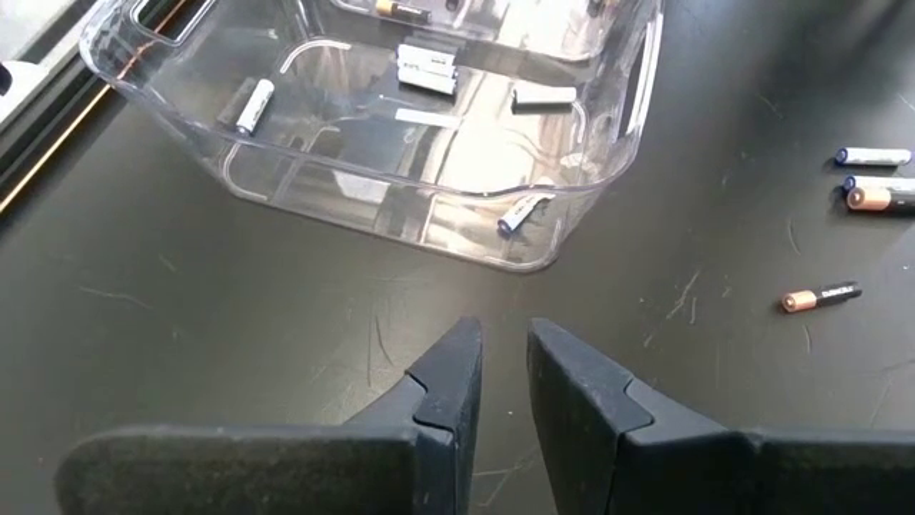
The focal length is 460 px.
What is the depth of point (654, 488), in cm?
5.0
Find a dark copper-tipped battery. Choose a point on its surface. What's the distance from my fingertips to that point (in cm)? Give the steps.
Where the fingertips would meet: pixel (504, 343), depth ≈ 11.0 cm
Dark copper-tipped battery: pixel (818, 298), depth ≈ 25.6 cm
Ahead = object depth − fingertip depth = 25.6 − 11.0 = 14.6 cm
Right of the fingertips ≈ 19.0 cm
Down from the fingertips ≈ 0.1 cm
Straight-line distance = √(ahead² + right² + down²) = √(14.6² + 19.0² + 0.1²) = 24.0 cm
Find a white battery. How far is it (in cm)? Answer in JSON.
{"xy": [415, 77], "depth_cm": 32.2}
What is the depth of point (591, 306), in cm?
26.4
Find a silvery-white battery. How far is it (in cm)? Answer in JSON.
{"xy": [249, 116], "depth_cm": 30.5}
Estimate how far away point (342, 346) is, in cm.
25.5
